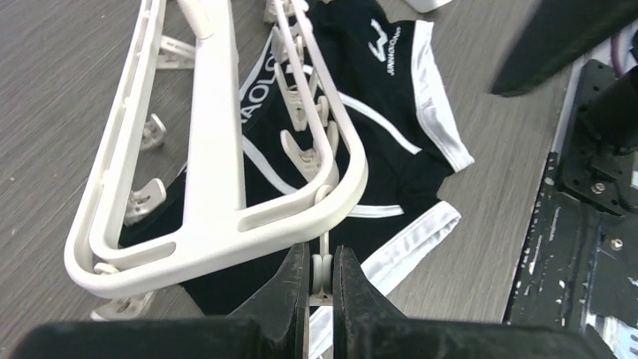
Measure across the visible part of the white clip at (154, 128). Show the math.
Actual size ~ 2.6 cm
Opposite edges: (151, 149), (157, 116)
Size in the image = sqrt((157 - 151)**2 + (149 - 116)**2) = 34 px
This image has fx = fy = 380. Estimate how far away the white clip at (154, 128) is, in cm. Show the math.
Distance = focal length * actual size / size in the image = 380 * 2.6 / 34 = 29.1 cm
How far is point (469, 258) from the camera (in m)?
0.315
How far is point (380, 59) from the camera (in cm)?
38.0
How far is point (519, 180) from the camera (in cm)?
35.9
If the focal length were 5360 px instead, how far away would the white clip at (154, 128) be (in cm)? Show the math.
Distance = focal length * actual size / size in the image = 5360 * 2.6 / 34 = 409.9 cm
